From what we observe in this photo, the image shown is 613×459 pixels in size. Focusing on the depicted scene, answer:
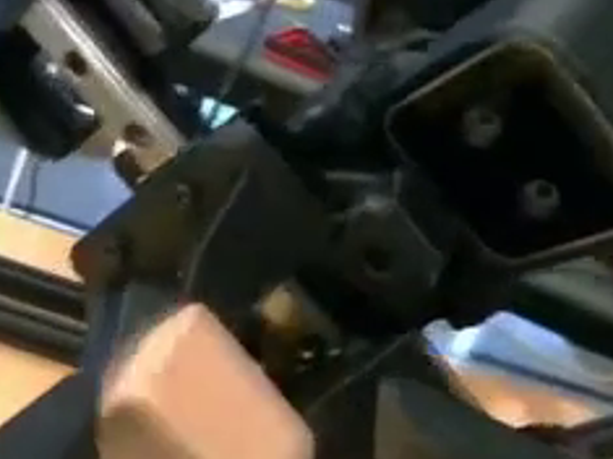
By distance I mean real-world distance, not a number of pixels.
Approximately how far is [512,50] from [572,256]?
46 mm

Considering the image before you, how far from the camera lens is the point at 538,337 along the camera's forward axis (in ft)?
2.750

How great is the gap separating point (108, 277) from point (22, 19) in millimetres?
60

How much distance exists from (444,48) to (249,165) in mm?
45

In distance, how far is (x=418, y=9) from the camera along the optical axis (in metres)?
0.228

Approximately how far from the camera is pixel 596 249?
0.180 meters

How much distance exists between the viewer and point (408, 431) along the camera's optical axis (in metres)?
0.096

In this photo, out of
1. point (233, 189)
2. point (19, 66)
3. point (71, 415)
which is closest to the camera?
point (71, 415)

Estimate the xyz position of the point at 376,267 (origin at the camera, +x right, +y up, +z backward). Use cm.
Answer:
(1.4, -0.8, -18.4)

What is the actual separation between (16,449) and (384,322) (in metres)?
0.117

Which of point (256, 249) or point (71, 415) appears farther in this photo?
point (256, 249)

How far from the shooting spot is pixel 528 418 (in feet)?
2.269

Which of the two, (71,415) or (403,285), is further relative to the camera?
(403,285)

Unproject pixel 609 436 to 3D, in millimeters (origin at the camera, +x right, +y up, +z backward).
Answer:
(188, -133, -576)

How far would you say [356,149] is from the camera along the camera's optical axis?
0.610ft

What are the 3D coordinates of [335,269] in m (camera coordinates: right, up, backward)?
(0.005, -0.009, -0.182)

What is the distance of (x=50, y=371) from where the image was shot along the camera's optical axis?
517 millimetres

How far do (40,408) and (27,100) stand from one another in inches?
5.06

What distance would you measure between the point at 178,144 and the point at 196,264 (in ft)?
0.107

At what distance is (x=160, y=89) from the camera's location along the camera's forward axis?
187 mm

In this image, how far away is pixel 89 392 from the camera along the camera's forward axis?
0.095 m

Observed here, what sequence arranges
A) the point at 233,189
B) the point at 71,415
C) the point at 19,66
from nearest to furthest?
the point at 71,415 < the point at 233,189 < the point at 19,66
